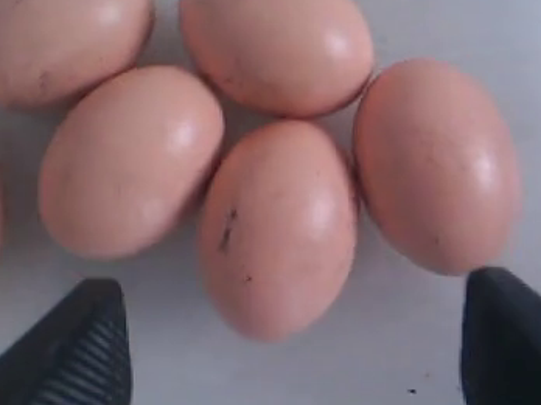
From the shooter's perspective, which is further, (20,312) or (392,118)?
(20,312)

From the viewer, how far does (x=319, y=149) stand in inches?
7.89

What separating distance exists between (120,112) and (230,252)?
4.6cm

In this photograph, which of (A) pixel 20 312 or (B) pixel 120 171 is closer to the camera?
(B) pixel 120 171

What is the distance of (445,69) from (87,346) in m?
0.135

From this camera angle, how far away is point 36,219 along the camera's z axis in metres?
0.245

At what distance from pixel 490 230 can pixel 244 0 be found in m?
0.086

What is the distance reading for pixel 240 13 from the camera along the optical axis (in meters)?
0.198

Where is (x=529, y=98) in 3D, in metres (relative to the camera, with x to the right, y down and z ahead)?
(0.082, -0.033, 0.240)

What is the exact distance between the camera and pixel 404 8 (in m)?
0.244

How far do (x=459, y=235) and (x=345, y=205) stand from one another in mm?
30

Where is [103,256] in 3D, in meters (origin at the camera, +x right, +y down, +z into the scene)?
(-0.043, 0.014, 0.201)

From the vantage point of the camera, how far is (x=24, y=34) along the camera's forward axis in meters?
0.203

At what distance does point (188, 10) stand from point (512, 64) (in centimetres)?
10.5

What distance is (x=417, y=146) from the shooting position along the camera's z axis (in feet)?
0.638

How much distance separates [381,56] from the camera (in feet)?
0.798

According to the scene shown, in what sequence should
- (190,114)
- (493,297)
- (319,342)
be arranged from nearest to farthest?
(493,297)
(190,114)
(319,342)

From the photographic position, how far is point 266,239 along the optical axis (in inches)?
7.56

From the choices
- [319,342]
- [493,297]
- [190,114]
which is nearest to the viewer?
[493,297]

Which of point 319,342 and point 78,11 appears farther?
point 319,342

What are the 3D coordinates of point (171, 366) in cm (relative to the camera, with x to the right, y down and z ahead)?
(-3.0, 4.9, 24.1)

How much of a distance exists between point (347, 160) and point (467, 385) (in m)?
0.097

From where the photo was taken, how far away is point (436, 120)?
0.194 m
